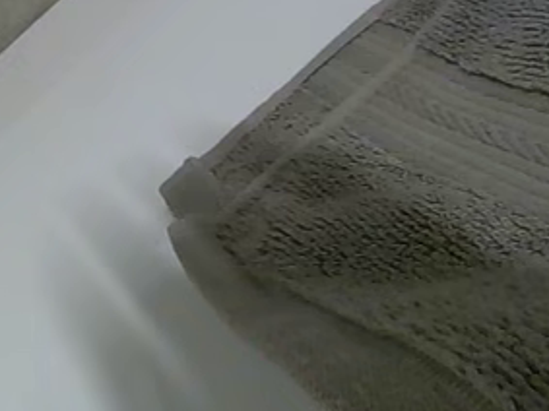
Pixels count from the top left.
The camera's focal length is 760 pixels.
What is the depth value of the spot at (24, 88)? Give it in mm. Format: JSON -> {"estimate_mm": 496}
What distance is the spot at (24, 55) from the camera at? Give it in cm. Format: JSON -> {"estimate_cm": 54.7}
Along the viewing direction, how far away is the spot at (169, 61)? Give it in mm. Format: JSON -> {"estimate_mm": 398}
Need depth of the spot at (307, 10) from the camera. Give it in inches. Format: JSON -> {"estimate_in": 14.0}
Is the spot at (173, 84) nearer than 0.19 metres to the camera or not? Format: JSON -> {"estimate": false}
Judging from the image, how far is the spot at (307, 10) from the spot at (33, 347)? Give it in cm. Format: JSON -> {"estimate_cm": 19.3}
